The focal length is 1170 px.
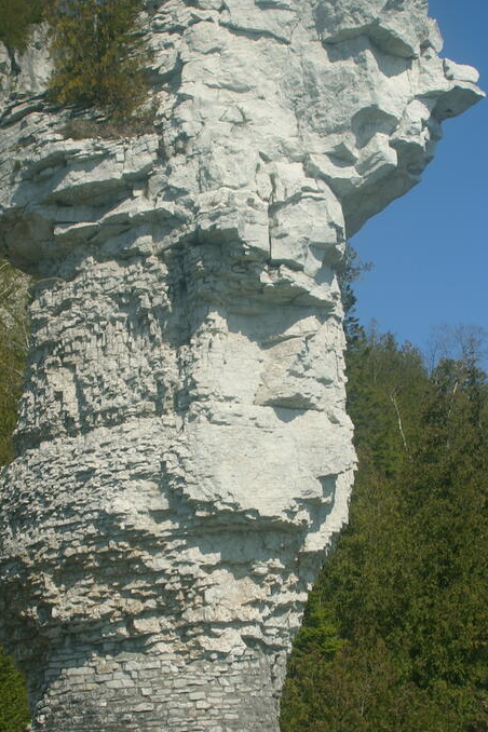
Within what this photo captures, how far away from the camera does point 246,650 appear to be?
12.4 metres

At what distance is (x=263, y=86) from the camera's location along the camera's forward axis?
14201mm

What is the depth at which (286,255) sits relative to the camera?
43.5 ft

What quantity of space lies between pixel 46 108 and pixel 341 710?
43.6ft

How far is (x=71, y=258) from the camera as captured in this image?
567 inches

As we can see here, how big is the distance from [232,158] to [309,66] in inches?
71.6

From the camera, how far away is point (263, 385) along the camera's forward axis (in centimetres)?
1329

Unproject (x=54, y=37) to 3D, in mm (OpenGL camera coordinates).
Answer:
(-2597, 4485, -16317)

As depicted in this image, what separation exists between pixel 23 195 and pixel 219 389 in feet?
12.3

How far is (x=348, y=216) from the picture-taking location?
15.3m

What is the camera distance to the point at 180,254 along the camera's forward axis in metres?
13.5

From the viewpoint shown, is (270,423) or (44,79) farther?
(44,79)

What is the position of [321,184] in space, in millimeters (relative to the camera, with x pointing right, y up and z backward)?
(904, 2134, -14088)

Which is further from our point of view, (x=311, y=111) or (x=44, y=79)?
(x=44, y=79)

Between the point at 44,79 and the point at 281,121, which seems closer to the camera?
the point at 281,121

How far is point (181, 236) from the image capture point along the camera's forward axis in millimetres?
13320

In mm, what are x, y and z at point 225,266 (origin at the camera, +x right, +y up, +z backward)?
(-212, 1099, -13099)

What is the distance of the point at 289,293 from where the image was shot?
1345cm

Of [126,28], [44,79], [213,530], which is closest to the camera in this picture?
[213,530]

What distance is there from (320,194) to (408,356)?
1245 inches

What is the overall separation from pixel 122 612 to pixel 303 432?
2.90 m

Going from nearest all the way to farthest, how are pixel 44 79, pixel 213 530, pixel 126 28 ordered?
pixel 213 530 < pixel 126 28 < pixel 44 79

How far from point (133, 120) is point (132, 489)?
462cm
